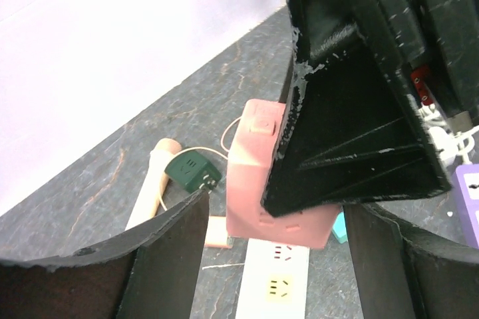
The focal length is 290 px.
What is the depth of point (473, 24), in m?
0.079
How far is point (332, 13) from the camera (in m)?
0.073
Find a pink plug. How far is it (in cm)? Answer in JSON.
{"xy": [302, 228], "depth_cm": 15.7}
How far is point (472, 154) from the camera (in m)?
0.406
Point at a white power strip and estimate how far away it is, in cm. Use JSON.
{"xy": [273, 292], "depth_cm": 34.3}
